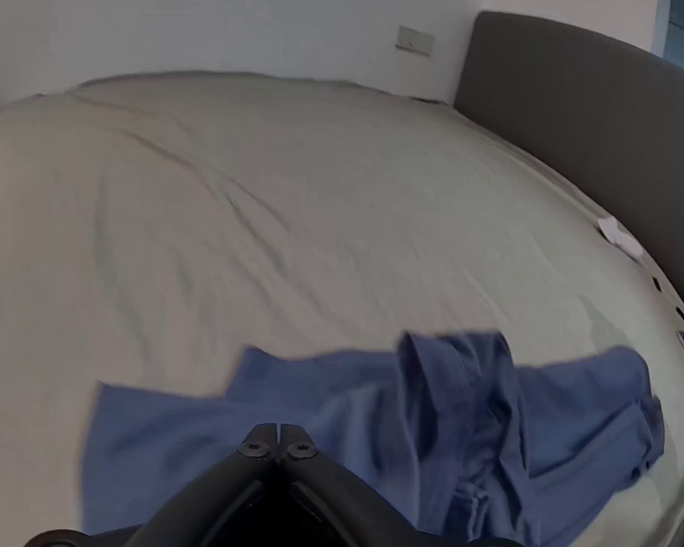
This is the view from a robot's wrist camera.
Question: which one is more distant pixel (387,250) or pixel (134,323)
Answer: Pixel (387,250).

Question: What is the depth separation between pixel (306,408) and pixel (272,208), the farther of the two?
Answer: 15.3 cm.

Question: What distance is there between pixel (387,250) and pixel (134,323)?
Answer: 23.3 cm.

